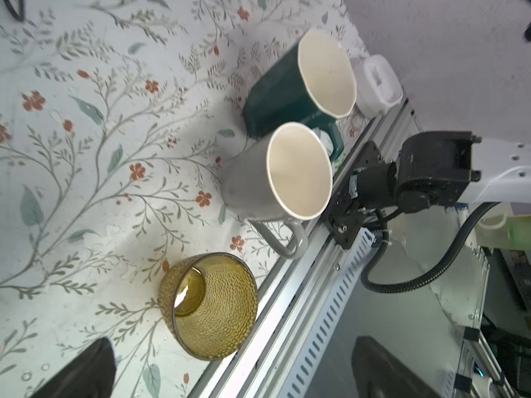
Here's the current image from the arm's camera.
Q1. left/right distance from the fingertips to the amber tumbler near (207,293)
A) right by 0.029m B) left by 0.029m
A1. B)

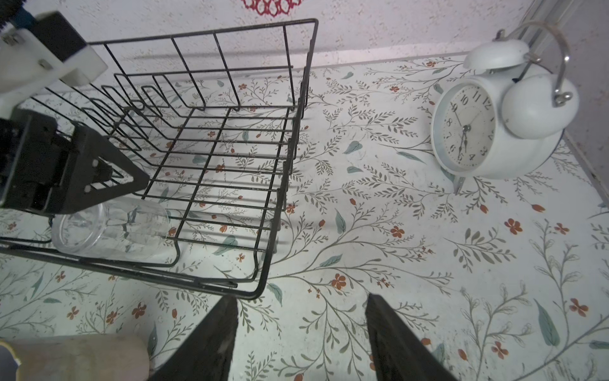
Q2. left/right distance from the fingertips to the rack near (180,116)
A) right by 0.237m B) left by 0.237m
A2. B)

